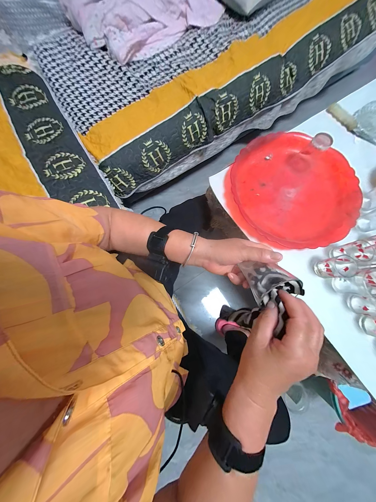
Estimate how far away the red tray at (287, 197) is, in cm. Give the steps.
Endpoints: (230, 190), (361, 190)
True size ≈ 37.0 cm
Size in pixels = 361 − 230 = 131 px
Focal length ≈ 160 px
Depth = focal length × true size ÷ size in pixels = 160 × 37.0 ÷ 131 = 45.2 cm
